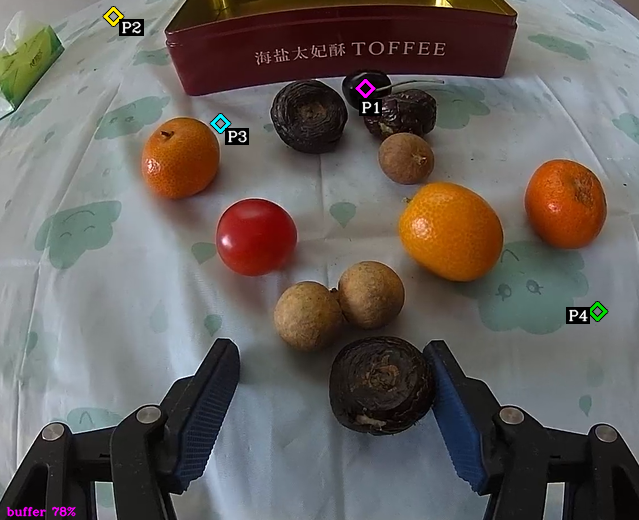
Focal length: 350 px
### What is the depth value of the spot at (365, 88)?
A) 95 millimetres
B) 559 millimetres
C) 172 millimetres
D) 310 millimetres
C) 172 millimetres

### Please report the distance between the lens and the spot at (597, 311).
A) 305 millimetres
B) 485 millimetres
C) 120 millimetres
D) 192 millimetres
C) 120 millimetres

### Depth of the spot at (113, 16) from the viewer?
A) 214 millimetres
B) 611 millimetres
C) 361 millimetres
C) 361 millimetres

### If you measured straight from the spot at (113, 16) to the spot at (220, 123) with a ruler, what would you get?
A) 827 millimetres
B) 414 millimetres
B) 414 millimetres

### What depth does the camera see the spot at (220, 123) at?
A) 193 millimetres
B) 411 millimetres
A) 193 millimetres

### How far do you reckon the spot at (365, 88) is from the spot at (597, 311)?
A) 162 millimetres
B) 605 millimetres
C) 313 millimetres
A) 162 millimetres

